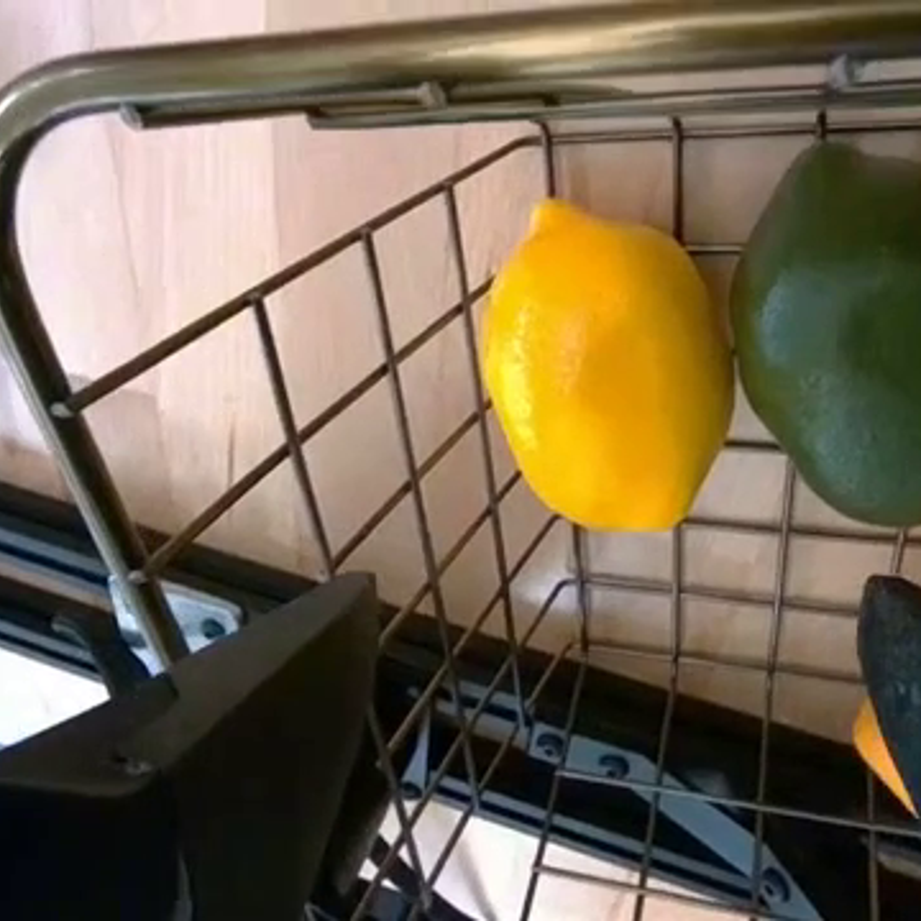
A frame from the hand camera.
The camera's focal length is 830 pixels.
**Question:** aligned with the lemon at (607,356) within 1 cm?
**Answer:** nope

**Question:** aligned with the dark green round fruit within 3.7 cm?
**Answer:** nope

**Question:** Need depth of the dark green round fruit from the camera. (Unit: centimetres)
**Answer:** Estimated at 13.7 cm.

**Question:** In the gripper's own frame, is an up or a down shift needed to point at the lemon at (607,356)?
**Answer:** You'd move up.

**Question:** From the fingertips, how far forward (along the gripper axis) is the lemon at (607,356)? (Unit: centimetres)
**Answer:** The lemon at (607,356) is 5.7 cm ahead.

